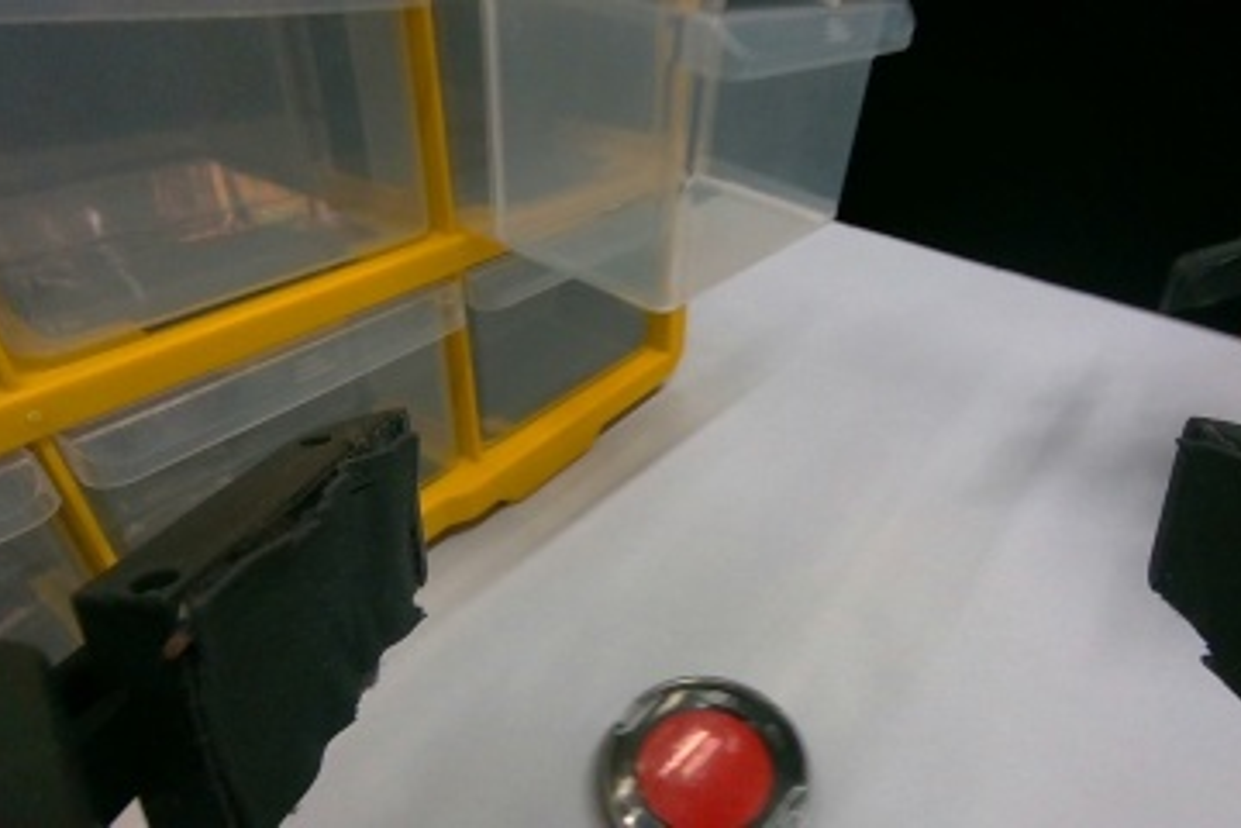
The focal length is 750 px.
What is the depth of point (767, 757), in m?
0.227
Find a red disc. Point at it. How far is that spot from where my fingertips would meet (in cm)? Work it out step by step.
Where the fingertips would meet: at (780, 464), depth: about 11.4 cm
Red disc: at (704, 764), depth: about 22.3 cm
Ahead = object depth - fingertip depth = 22.3 - 11.4 = 10.9 cm
Right of the fingertips: about -1.3 cm
Down from the fingertips: about 9.7 cm
Total distance = sqrt(ahead^2 + right^2 + down^2) = sqrt(10.9^2 + (-1.3)^2 + 9.7^2) = 14.6 cm
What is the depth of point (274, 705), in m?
0.065
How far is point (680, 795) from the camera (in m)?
0.215
